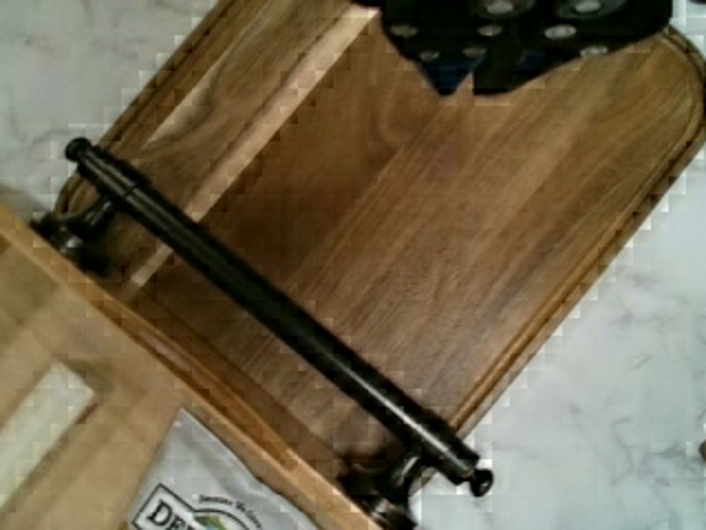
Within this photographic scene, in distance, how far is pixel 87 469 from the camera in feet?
1.405

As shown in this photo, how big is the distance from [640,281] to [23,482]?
15.95 inches

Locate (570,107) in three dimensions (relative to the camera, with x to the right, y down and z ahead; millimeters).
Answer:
(142, -103, 449)

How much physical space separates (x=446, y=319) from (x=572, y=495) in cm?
13.7

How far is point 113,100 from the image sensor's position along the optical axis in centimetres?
48.5

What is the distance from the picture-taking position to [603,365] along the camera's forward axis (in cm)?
44.8

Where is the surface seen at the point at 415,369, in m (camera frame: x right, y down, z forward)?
(0.040, 0.067, 0.436)

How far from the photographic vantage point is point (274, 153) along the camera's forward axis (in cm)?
46.0

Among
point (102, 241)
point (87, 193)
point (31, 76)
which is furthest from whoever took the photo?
point (31, 76)

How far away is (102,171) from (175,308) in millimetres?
105

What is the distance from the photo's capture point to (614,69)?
0.450 meters

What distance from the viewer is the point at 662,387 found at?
44.5 cm

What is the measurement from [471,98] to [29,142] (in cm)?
31.3

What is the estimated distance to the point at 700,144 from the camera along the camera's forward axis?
0.443 metres

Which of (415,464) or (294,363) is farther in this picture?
(294,363)

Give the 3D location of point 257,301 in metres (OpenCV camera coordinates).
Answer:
(-0.054, 0.020, 0.380)

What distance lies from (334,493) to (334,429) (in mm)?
101

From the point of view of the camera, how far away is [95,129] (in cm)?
48.3

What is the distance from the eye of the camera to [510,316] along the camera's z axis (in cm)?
43.4

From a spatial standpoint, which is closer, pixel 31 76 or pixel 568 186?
pixel 568 186

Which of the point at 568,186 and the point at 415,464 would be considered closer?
the point at 415,464

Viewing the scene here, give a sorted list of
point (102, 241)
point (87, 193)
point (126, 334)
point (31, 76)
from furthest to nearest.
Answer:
1. point (31, 76)
2. point (87, 193)
3. point (102, 241)
4. point (126, 334)

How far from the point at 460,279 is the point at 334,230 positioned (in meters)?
0.089
